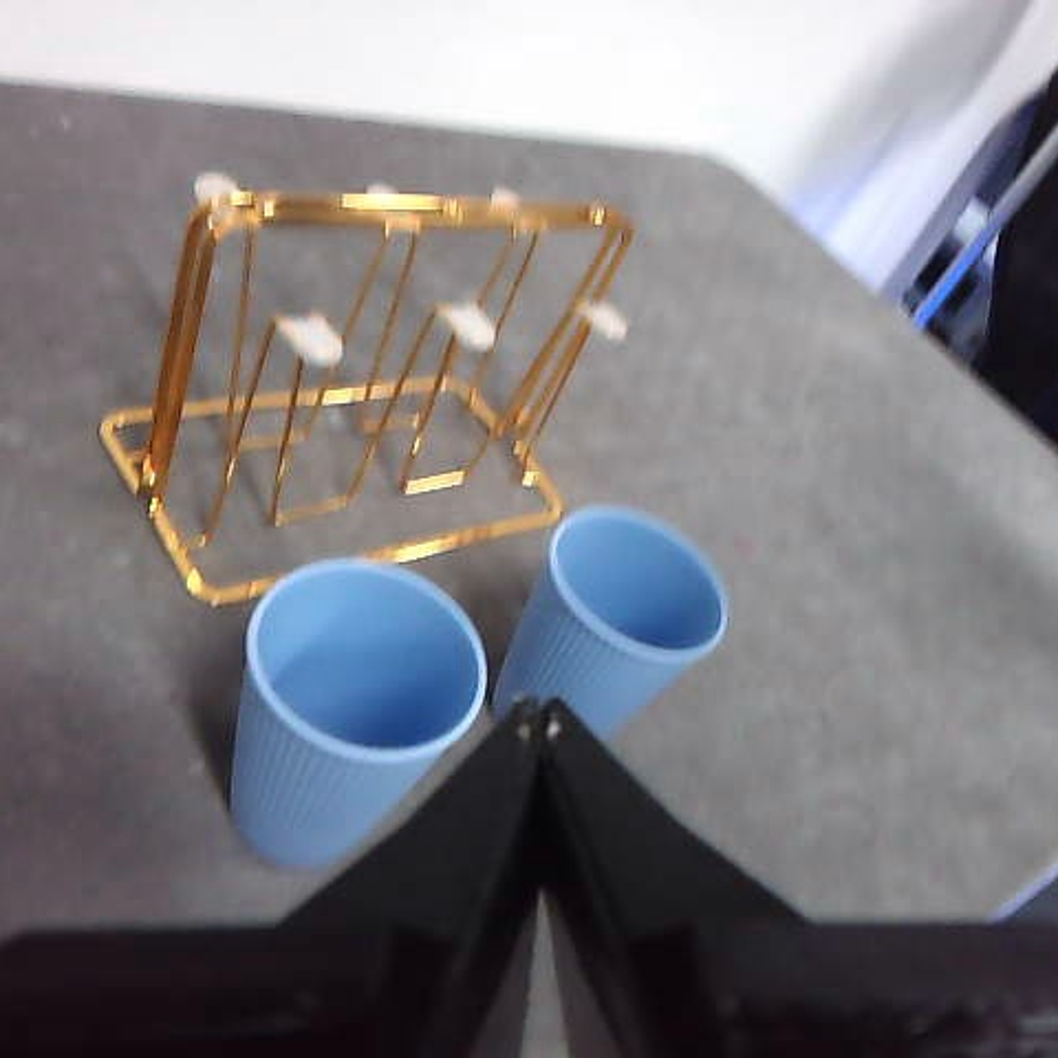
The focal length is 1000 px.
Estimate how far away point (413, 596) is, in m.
0.380
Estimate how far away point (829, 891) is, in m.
0.488
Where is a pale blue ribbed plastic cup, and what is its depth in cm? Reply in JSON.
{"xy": [369, 671], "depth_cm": 40.0}
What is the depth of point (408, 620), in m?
0.385
